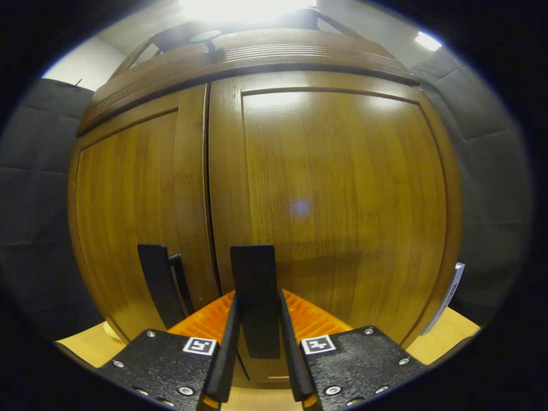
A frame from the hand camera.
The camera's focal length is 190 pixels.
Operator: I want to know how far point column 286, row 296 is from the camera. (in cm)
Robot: about 12.0 cm
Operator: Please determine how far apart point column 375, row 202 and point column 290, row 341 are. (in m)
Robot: about 0.133 m
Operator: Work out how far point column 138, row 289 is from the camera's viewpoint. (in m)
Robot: about 0.147 m
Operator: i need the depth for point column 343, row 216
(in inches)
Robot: about 5.6 in
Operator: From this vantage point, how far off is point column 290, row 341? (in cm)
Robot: about 6.4 cm
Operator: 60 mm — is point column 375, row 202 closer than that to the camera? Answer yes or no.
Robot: no
